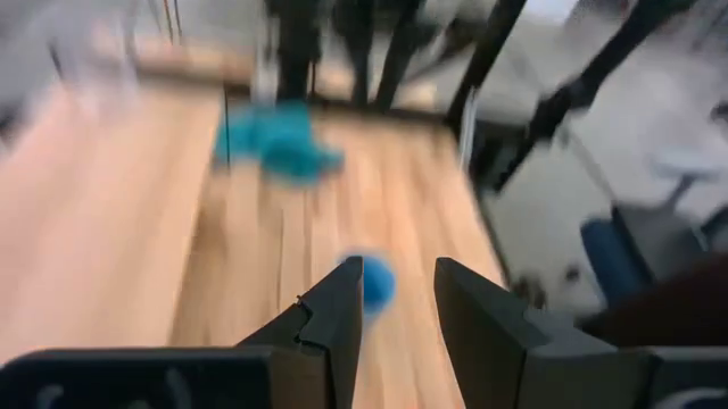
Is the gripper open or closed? The gripper is open.
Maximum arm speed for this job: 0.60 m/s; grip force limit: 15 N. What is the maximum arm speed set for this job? 0.60 m/s
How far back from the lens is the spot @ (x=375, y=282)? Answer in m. 0.429
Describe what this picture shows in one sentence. A blurry view past two dark gripper fingers shows a light wooden tabletop with a round blue object and a teal item on it, with dark equipment behind.
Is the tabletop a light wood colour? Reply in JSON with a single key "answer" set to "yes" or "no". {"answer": "yes"}
